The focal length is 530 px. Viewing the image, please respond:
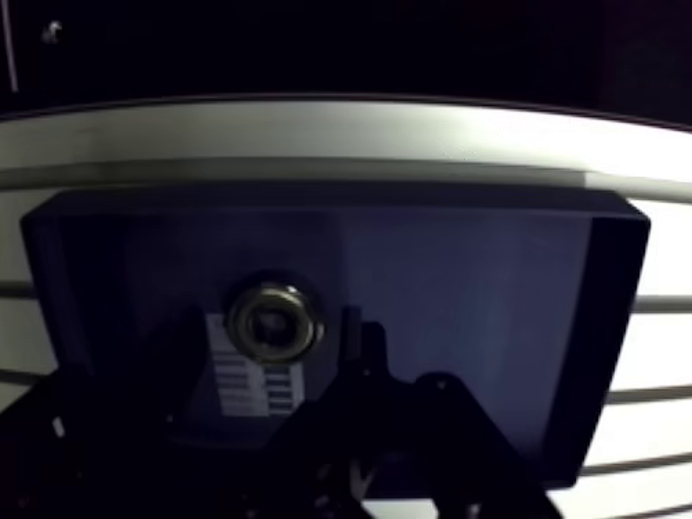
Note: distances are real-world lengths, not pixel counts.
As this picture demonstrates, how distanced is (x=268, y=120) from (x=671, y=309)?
0.602 feet

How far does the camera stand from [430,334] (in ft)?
0.65

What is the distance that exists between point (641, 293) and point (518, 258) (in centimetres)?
6.3

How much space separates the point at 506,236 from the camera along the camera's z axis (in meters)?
0.18

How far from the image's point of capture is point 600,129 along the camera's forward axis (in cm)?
16.9

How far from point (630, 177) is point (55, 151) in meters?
0.22

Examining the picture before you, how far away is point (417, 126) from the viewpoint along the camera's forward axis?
0.17m

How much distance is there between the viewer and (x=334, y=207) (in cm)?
15.3

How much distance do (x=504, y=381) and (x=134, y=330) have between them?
15.1 centimetres

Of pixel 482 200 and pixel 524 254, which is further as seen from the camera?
pixel 524 254

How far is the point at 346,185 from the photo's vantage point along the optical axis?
0.17m

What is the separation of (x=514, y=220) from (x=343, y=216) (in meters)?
0.06

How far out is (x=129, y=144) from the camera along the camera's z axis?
6.93 inches

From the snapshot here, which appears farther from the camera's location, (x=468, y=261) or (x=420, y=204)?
(x=468, y=261)

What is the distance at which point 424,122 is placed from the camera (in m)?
0.17

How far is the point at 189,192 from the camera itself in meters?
0.17

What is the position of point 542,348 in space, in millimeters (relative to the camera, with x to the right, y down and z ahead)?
(78, 35, 198)

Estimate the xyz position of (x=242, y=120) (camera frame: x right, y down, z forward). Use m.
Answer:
(-0.035, -0.047, 0.172)

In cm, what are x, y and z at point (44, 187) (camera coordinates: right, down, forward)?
(-12.1, -3.0, 18.6)

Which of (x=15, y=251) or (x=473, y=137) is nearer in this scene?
(x=473, y=137)

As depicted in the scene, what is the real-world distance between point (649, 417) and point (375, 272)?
162 mm
